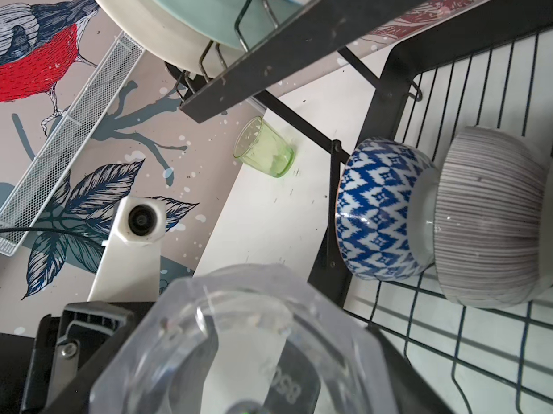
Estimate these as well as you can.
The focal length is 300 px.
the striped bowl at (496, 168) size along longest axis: 0.098m
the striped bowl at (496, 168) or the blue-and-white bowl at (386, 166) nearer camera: the striped bowl
